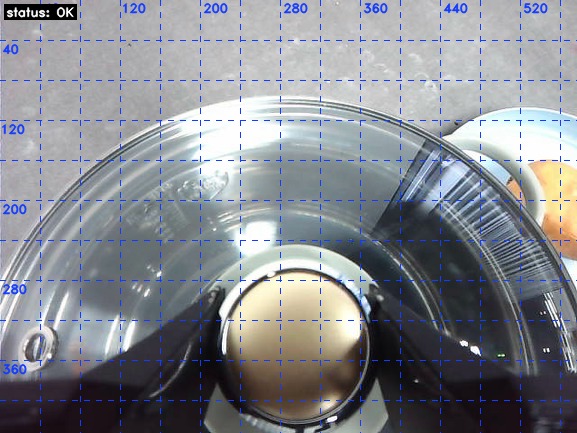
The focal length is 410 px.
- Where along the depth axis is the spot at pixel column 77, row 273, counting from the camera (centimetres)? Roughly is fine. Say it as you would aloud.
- Nineteen centimetres.
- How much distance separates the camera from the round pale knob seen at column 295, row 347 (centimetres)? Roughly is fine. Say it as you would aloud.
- Ten centimetres.
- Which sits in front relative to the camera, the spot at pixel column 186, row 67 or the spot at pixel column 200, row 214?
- The spot at pixel column 200, row 214.
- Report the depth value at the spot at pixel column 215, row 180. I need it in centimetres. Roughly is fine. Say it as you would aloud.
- Twenty centimetres.
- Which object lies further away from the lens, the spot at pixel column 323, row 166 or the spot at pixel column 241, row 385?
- The spot at pixel column 323, row 166.
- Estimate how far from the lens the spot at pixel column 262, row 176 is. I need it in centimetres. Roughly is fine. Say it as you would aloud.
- Twenty centimetres.
